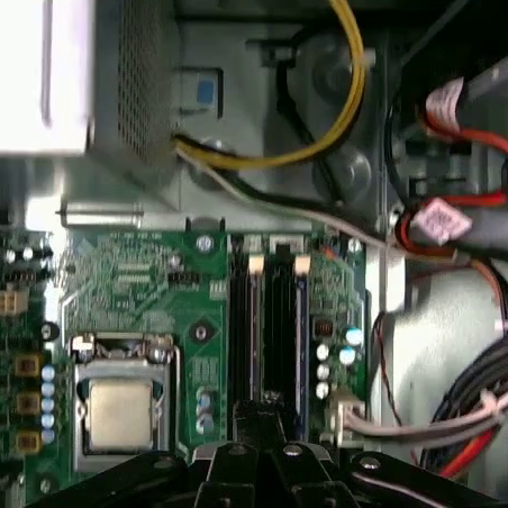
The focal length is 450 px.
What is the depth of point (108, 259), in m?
0.217
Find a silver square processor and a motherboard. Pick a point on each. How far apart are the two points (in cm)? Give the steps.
Silver square processor: at (119, 423), depth ~ 21.1 cm
Motherboard: at (42, 359), depth ~ 21.3 cm
Offset across the image ~ 4.8 cm
Depth offset = 21.3 - 21.1 = 0.2 cm
Distance = sqrt(offset across the image**2 + depth offset**2) = sqrt(4.8**2 + 0.2**2) = 4.8 cm
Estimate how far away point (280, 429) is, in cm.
12.7
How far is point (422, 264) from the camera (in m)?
0.231
